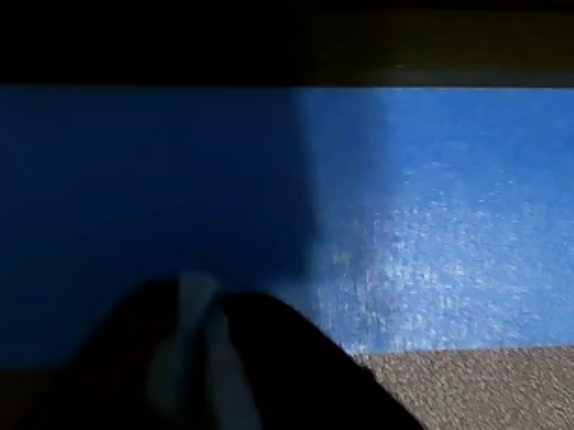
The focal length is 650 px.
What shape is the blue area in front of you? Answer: It looks like a long, wide rectangular band running across the view.
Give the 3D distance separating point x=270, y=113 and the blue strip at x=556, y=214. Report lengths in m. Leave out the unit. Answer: 0.058
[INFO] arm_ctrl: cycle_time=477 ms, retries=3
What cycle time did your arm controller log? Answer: 477 ms
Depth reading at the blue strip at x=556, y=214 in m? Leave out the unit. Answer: 0.125
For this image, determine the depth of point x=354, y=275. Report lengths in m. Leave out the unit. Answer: 0.122
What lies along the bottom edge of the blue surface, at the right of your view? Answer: A speckled brownish-grey surface lies right next to it.
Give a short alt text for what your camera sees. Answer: Dim close-up of a gripper and shadowed surfaces
